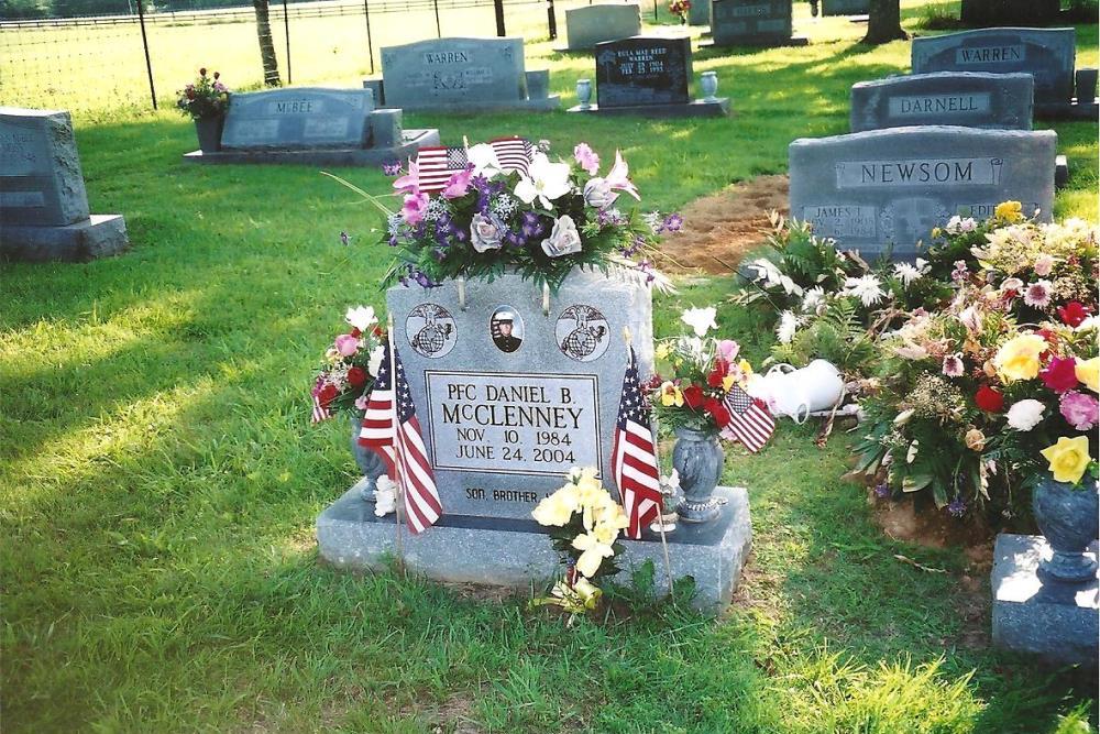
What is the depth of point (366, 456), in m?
4.746
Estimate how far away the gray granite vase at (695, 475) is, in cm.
426.6
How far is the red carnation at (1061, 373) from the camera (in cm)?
356.1
